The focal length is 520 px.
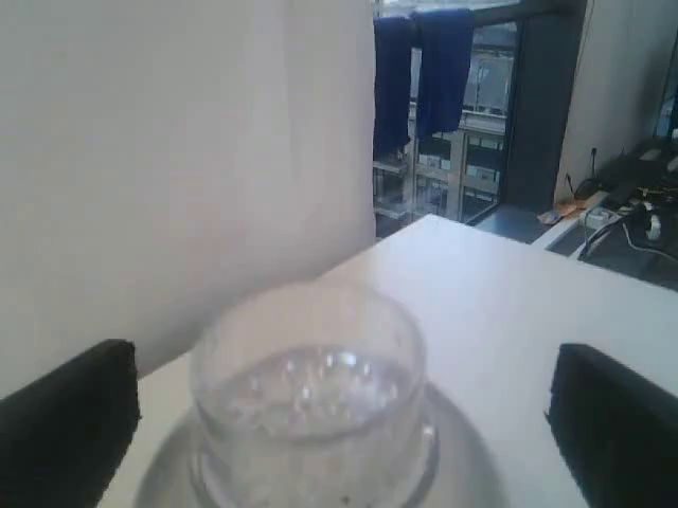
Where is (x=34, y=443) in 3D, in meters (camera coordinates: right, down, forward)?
(-0.047, 0.033, 0.082)

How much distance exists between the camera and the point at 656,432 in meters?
0.085

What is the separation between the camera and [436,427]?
0.355 m

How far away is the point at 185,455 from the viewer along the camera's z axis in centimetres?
34.9

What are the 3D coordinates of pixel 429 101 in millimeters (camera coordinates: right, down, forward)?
(247, -347, 1395)

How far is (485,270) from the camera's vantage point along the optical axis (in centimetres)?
52.9

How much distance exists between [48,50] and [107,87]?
0.039 metres

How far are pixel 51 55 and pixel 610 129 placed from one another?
252.3 cm

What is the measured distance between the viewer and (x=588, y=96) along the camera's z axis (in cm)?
205.3

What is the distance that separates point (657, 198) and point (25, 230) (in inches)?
92.21

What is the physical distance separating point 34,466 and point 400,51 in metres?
1.300

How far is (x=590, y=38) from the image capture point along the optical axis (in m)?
1.897

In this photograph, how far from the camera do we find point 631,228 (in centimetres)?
199.9

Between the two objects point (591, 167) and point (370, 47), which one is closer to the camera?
point (370, 47)

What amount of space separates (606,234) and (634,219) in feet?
0.415

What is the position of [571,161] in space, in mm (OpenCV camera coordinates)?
(955, -283, 2143)

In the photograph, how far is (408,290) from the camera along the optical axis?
50.0cm

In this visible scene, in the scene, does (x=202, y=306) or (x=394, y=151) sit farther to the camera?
(x=394, y=151)

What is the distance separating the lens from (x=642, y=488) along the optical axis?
3.46 inches

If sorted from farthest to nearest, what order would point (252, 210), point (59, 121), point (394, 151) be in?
point (394, 151) > point (252, 210) > point (59, 121)

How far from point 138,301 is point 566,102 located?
1926mm

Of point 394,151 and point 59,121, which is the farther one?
point 394,151

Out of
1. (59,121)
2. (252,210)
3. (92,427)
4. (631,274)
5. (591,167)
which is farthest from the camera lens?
(591,167)
